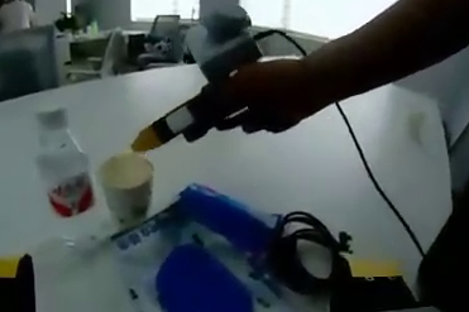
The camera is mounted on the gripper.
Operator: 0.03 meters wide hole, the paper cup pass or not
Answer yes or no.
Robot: No.
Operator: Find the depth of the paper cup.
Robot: 0.310 meters.
